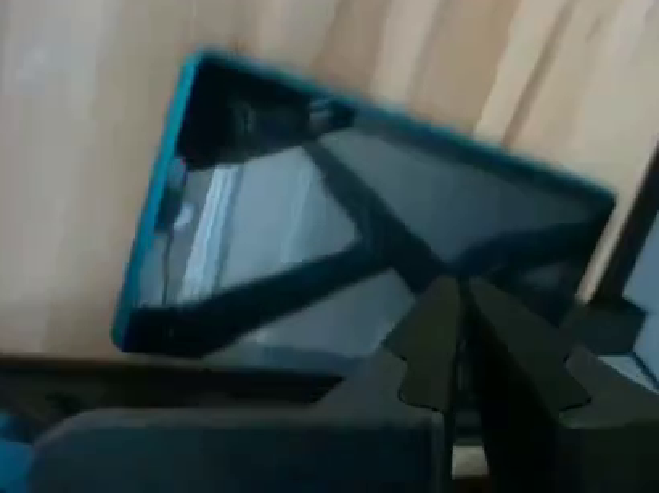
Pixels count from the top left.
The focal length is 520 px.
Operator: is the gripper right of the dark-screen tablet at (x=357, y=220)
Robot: yes
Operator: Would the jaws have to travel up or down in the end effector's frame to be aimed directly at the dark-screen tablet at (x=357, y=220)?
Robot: down
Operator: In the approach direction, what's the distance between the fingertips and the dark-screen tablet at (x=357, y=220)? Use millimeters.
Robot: approx. 101 mm
